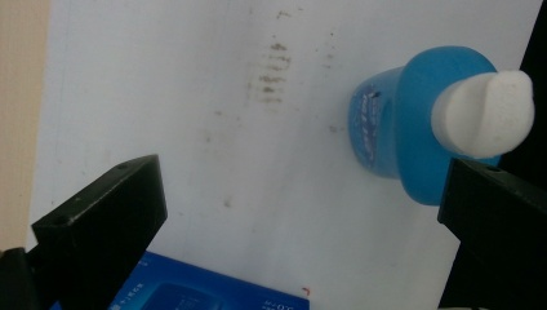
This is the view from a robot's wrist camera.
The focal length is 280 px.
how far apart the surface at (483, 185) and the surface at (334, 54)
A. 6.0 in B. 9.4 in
B
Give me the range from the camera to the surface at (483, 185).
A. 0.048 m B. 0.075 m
B
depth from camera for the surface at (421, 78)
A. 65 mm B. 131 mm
B
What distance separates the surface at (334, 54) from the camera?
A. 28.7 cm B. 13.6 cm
A
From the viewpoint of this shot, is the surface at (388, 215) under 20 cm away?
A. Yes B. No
B
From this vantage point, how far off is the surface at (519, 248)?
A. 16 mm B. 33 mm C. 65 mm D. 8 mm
C
